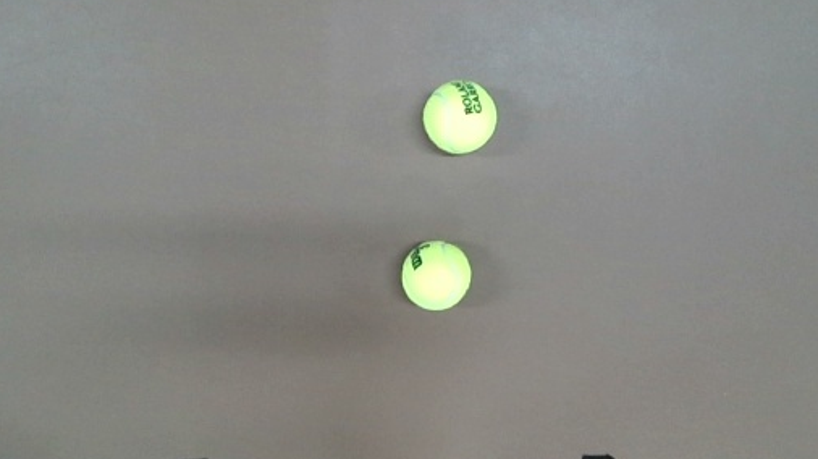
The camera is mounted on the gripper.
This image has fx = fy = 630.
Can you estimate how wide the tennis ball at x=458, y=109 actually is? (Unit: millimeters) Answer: 66 mm
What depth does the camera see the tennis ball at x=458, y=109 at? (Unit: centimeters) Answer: I'd say 56.0 cm.
